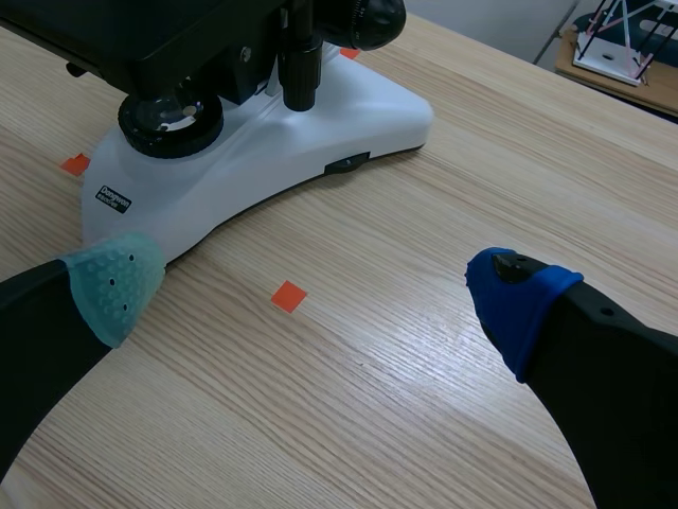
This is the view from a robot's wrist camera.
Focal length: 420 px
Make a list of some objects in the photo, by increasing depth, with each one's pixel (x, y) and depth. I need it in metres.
1. white and black stand: [264, 148], 0.292 m
2. black and white microscope: [231, 106], 0.292 m
3. orange square sticker: [288, 296], 0.300 m
4. orange square sticker: [76, 165], 0.339 m

